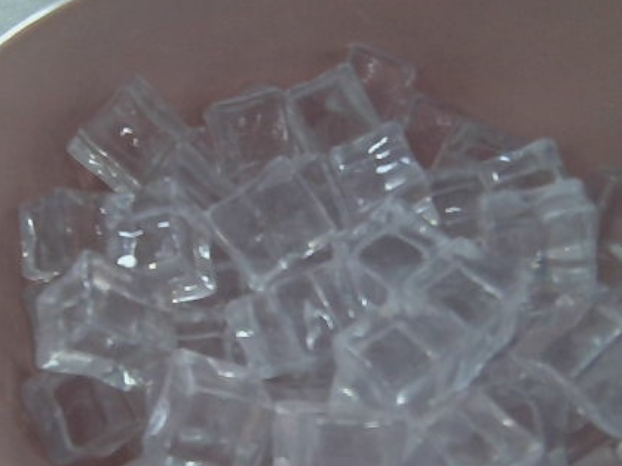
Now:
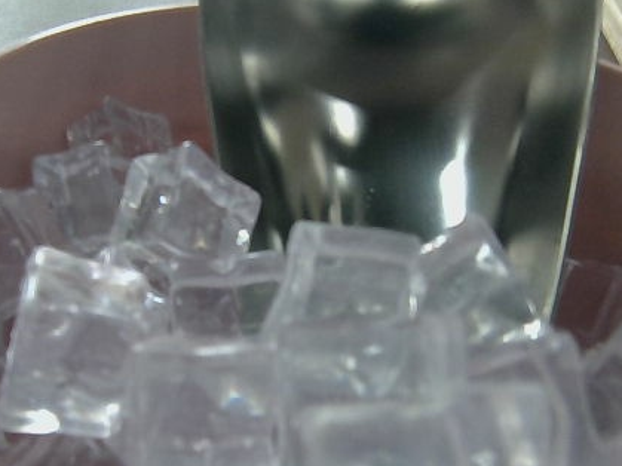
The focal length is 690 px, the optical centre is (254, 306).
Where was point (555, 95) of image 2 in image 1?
moved
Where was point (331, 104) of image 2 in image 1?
moved
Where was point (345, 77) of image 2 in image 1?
moved
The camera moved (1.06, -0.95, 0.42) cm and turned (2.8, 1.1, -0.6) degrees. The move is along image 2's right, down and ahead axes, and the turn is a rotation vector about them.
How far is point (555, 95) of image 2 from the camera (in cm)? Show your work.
Match in image 1: it moved, so can't triangulate
Estimated depth ≈ 16.6 cm
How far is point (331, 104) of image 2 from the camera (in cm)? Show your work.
Match in image 1: it moved, so can't triangulate
Estimated depth ≈ 16.9 cm
